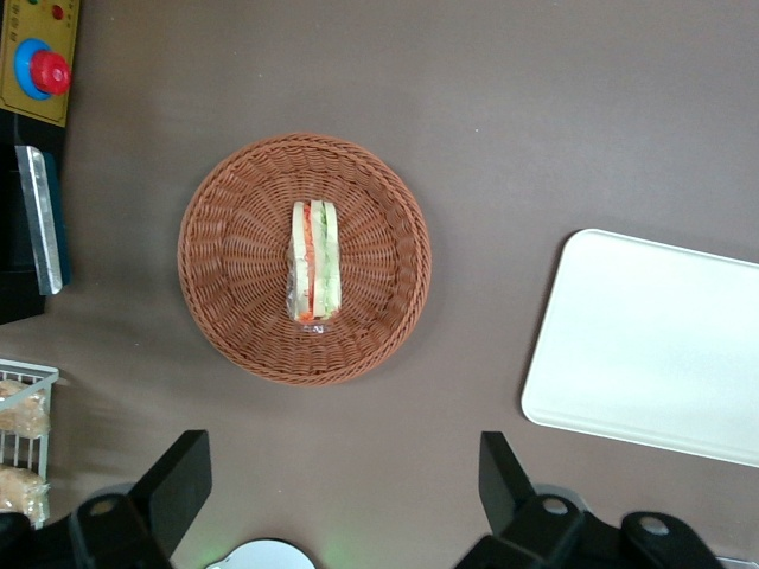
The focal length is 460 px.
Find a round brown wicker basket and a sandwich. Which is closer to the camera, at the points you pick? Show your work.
Round brown wicker basket: pixel (233, 295), depth ≈ 58.2 cm
Sandwich: pixel (313, 260), depth ≈ 49.8 cm
Compare the depths: 49.8 < 58.2
Answer: sandwich
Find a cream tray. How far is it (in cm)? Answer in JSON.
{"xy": [652, 344], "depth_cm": 59.5}
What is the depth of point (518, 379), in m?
0.607
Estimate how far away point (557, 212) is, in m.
0.570
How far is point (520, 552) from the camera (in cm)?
8.3
